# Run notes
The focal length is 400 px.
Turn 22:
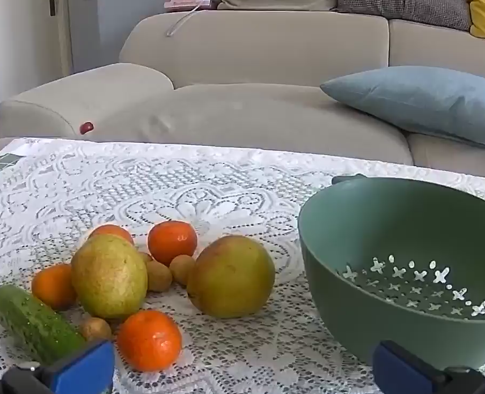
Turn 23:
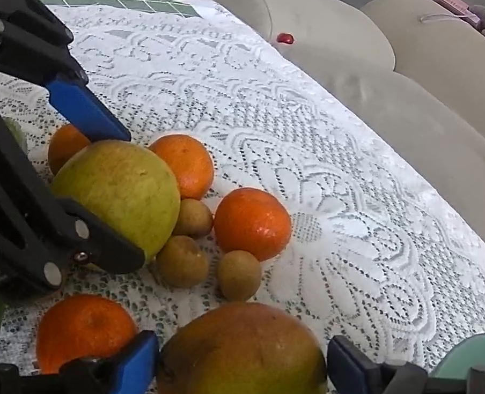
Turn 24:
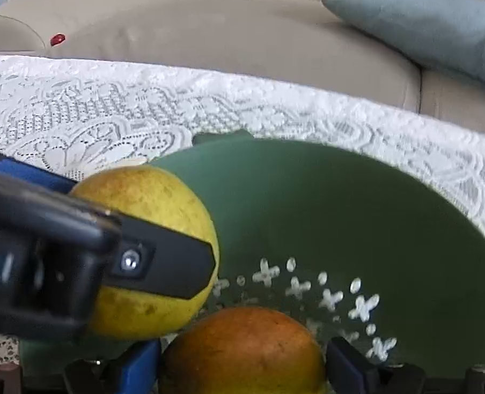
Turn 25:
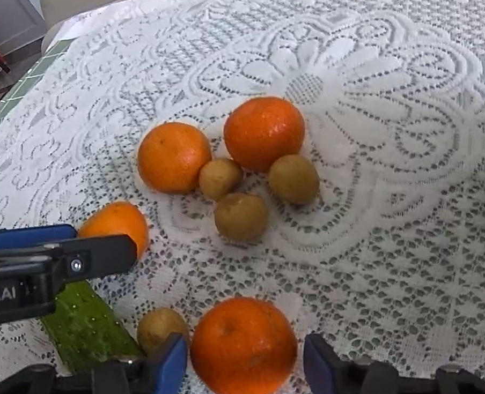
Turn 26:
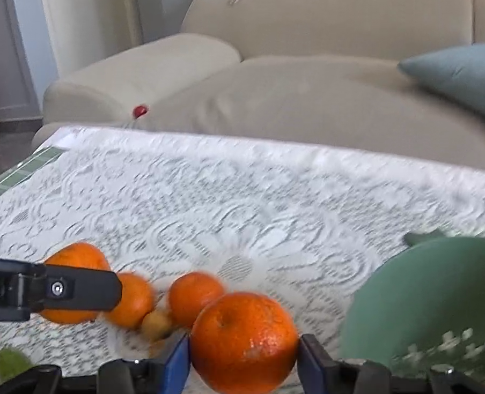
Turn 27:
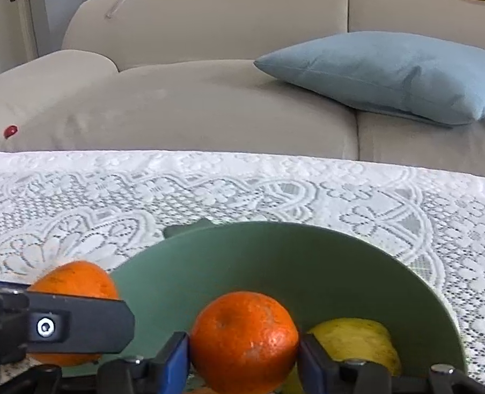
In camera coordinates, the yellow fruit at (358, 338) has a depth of 7.6 inches.
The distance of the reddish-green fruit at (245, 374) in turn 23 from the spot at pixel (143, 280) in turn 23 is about 4.1 inches.
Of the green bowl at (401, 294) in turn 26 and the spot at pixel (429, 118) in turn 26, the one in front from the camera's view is the green bowl at (401, 294) in turn 26.
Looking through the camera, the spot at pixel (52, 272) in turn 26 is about 5.3 inches away.
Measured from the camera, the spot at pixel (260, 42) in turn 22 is 52.5 inches away.
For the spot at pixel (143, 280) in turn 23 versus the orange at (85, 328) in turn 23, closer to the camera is the orange at (85, 328) in turn 23.
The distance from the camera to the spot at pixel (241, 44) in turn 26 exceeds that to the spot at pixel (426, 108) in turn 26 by 24.9 inches.
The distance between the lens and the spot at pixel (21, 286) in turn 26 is 4.1 inches.
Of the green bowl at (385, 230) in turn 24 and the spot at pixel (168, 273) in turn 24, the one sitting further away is the green bowl at (385, 230) in turn 24.
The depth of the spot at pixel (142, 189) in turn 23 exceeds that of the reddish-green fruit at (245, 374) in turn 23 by 2.3 inches.
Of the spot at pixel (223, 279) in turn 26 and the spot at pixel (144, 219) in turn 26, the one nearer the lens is the spot at pixel (223, 279) in turn 26.
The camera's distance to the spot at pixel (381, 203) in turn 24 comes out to 8.0 inches.
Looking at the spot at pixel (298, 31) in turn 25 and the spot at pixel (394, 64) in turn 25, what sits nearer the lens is the spot at pixel (394, 64) in turn 25.
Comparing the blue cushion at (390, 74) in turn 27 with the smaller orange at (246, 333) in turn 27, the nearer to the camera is the smaller orange.
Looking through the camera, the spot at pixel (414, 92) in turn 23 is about 34.7 inches away.
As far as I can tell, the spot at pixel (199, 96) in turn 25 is 12.7 inches from the camera.
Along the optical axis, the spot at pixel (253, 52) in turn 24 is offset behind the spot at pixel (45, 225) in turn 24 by 21.2 inches.
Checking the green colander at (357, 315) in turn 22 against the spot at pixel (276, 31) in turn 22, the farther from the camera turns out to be the spot at pixel (276, 31) in turn 22.
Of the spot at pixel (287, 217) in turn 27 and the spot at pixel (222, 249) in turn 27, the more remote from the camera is the spot at pixel (287, 217) in turn 27.
